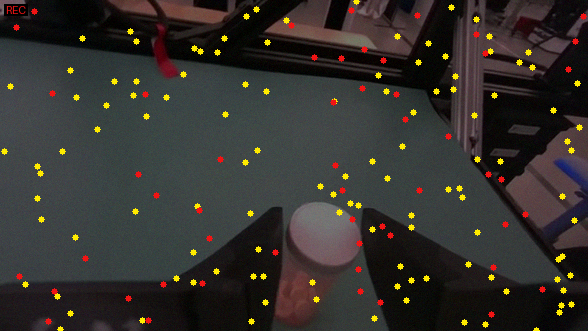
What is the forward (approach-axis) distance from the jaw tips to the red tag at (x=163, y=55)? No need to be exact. ~0.19 metres
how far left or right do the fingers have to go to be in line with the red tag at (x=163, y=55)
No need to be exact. left by 0.13 metres
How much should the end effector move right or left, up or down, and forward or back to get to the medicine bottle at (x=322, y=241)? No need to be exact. left by 0.00 metres, then down by 0.00 metres, then back by 0.01 metres
